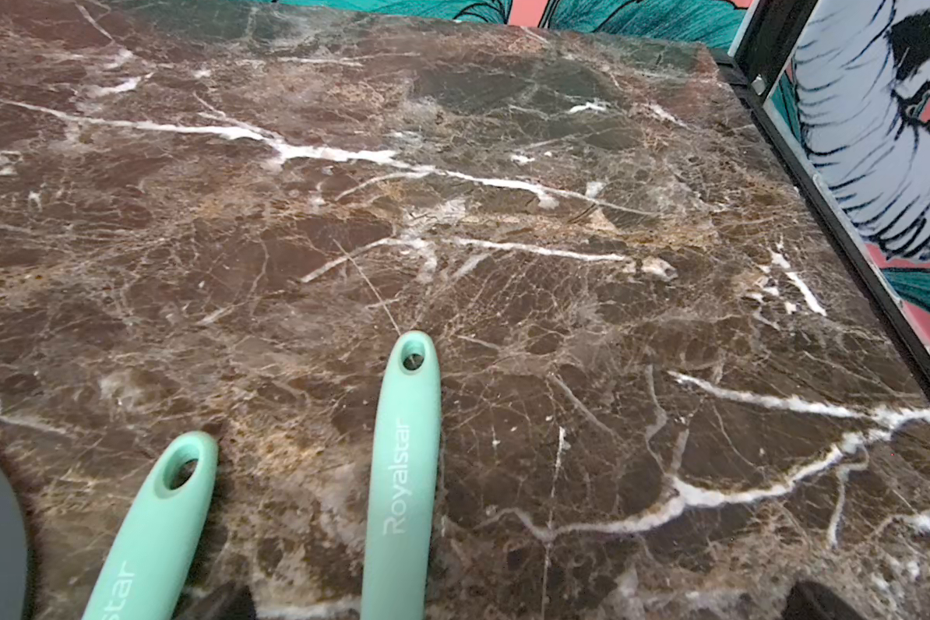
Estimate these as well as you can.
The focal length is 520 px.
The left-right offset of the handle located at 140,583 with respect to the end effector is 99mm left.
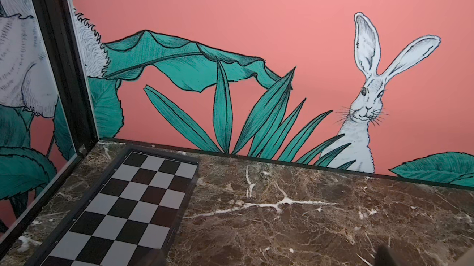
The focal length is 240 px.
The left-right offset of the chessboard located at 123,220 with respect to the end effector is 181mm left.
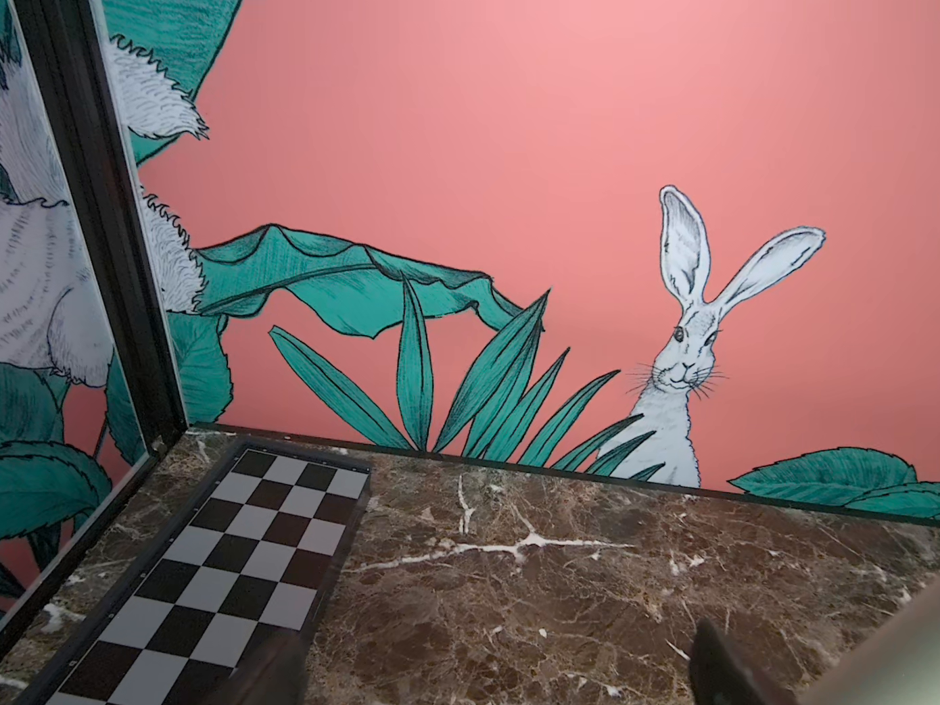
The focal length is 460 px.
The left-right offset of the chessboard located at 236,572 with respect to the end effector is 177mm left.
